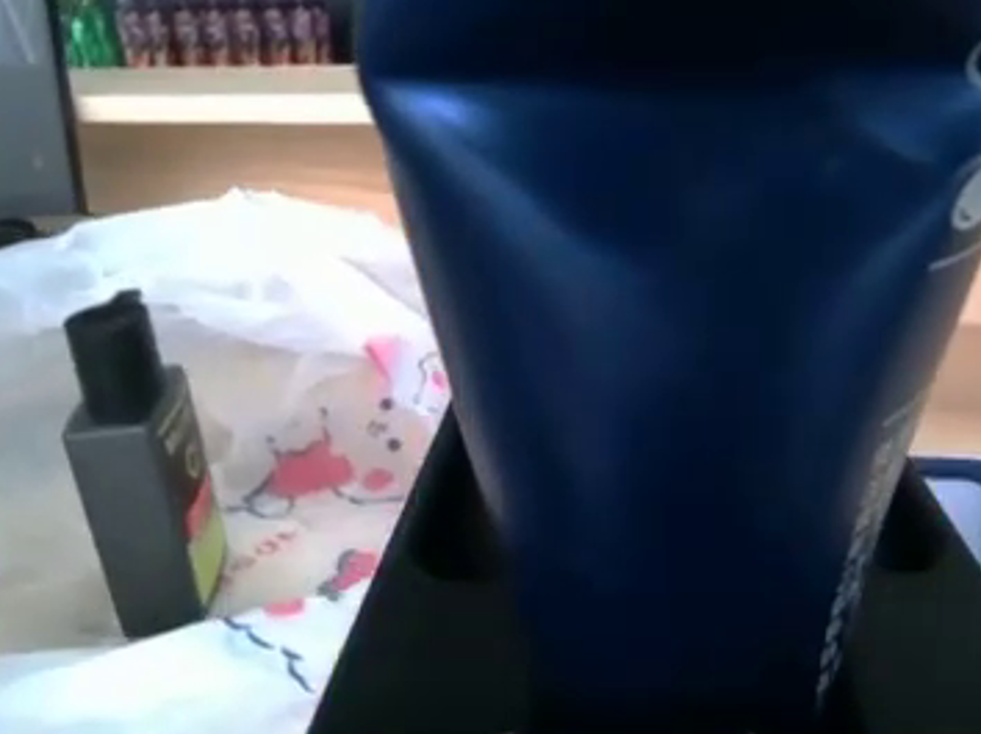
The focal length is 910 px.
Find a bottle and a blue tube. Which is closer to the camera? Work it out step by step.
Bottle: pixel (134, 450), depth ≈ 34.4 cm
Blue tube: pixel (721, 56), depth ≈ 4.5 cm
Compare the depths: 4.5 < 34.4
Closer to the camera: blue tube
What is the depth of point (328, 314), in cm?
46.8
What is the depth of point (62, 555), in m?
0.419
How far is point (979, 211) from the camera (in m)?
0.048
